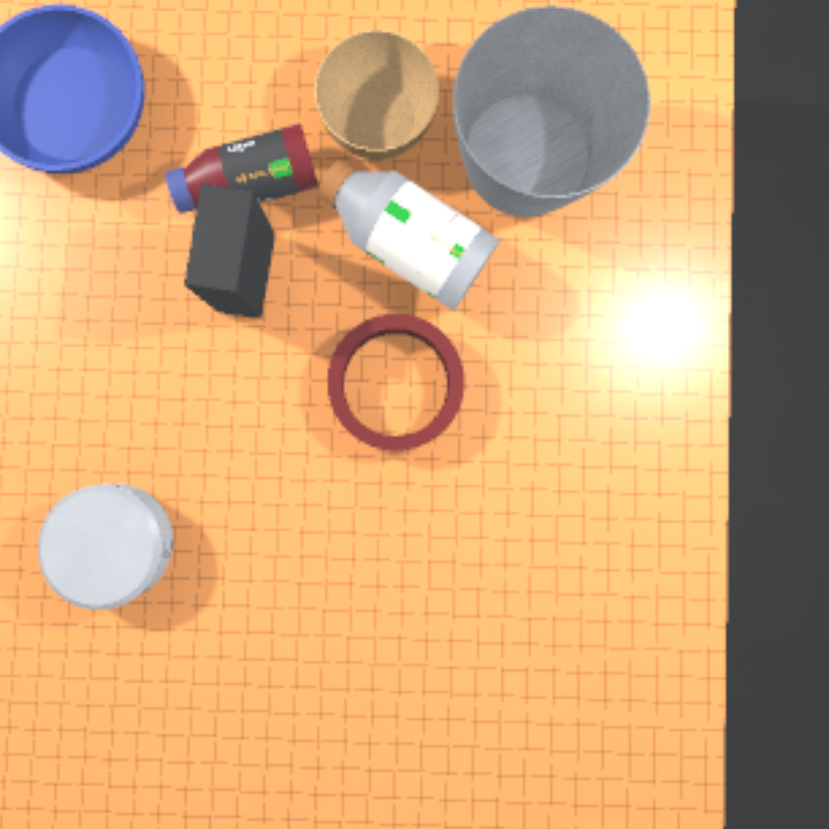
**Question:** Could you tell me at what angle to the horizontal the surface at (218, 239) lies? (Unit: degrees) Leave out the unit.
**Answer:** 0

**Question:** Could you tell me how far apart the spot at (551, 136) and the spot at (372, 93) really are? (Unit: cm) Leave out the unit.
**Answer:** 14

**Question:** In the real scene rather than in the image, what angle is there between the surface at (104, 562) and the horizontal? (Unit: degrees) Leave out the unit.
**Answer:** 0

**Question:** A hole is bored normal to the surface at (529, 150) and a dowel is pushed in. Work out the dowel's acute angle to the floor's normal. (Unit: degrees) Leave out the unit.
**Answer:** 0

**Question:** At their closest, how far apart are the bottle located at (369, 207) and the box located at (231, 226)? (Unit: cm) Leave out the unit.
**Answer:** 4

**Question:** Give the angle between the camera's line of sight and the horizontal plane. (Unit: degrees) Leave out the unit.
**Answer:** 87

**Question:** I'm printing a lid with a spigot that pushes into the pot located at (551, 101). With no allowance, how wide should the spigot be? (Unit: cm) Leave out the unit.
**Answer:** 12

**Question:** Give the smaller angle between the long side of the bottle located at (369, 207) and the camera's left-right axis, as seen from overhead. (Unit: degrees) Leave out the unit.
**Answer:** 34

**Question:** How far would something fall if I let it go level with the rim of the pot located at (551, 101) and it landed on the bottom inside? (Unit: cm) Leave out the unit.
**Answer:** 8

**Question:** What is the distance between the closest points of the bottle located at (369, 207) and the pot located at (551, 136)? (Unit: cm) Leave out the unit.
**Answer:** 2

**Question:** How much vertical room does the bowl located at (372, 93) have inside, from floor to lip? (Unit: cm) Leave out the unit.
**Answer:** 4

